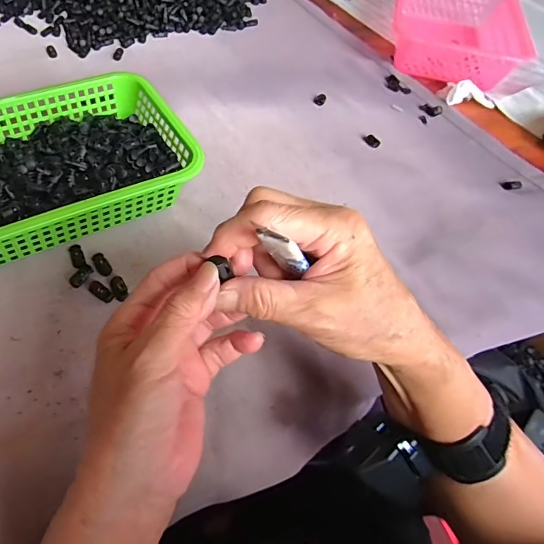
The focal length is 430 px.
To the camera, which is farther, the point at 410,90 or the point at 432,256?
the point at 410,90

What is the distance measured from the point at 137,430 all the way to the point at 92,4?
0.869 meters

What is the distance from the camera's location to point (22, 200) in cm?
40.4

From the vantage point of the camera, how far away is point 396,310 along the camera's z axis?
240mm

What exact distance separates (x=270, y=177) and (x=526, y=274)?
0.312 metres

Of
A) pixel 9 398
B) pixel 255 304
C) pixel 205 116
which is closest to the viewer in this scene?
pixel 255 304

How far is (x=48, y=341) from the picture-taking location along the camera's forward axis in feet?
1.281

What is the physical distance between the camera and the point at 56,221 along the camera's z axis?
1.348ft

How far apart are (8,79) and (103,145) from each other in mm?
357

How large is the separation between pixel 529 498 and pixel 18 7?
102.4 centimetres

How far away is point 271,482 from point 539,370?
0.804 m

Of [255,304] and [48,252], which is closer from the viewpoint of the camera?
[255,304]

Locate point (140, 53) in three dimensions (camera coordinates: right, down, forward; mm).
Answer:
(-234, -387, 709)

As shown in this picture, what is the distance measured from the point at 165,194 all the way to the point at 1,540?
0.344 meters

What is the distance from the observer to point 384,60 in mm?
825

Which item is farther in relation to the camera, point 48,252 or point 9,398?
point 48,252

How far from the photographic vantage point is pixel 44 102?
49.2 cm

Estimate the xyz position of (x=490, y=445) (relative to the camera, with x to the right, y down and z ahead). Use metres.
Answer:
(0.127, 0.104, 0.304)

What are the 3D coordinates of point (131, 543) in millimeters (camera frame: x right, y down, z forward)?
(-67, 125, 200)

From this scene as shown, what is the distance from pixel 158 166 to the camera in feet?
1.561

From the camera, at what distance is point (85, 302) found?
1.376 feet

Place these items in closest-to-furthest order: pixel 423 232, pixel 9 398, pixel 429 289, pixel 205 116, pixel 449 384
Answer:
pixel 449 384
pixel 9 398
pixel 429 289
pixel 423 232
pixel 205 116

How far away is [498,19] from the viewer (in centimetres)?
93.6
